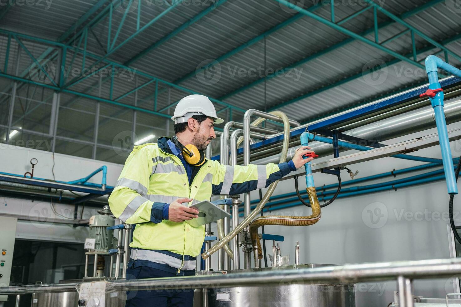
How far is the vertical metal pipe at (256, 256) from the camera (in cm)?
366.4
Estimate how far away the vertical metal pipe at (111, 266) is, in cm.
649.2
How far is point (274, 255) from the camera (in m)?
3.54
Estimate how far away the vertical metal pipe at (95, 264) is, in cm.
623.4
